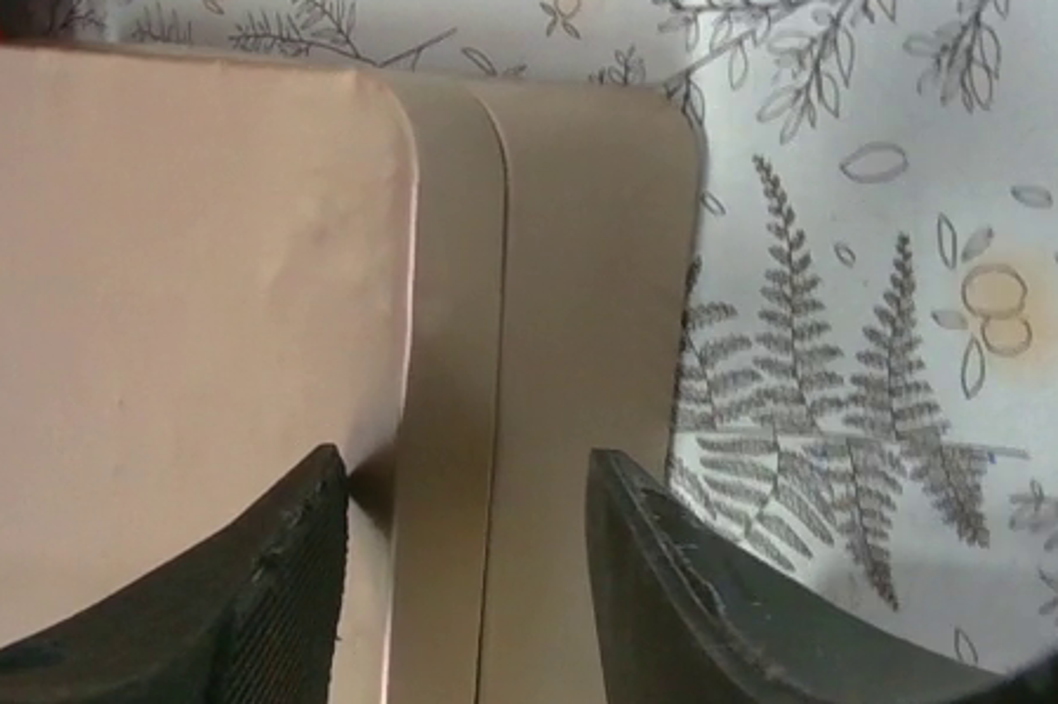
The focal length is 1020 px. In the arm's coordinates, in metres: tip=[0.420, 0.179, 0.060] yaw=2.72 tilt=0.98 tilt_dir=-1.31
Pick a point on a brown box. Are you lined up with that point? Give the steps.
Brown box: pixel (272, 260)
Where the gripper would land if lowered vertically: (473, 468)
Offset right in the picture ≈ -0.033 m
Offset up in the picture ≈ 0.029 m
Picture right, in the arm's axes = (cos(yaw), sin(yaw)) = (cos(2.72), sin(2.72)) = (-0.912, 0.409)
Picture up, in the arm's axes = (-sin(yaw), cos(yaw)) = (-0.409, -0.912)
Move = offset right × picture right + offset up × picture up = -0.033 × (-0.912, 0.409) + 0.029 × (-0.409, -0.912) = (0.018, -0.040) m
Target = tip + move = (0.420, 0.179) + (0.018, -0.040) = (0.438, 0.139) m
Distance to move = √(0.018² + (-0.040)²) = 0.044 m
Lined up (within 0.02 m)? 0.044 ≥ 0.02, so no
